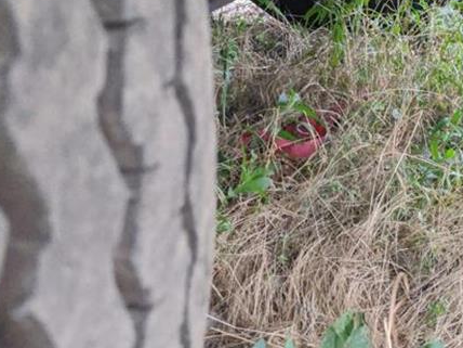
How far does the camera sit from the red plastic object seen at (296, 136) (meters)? Leave out the unit.
1.66
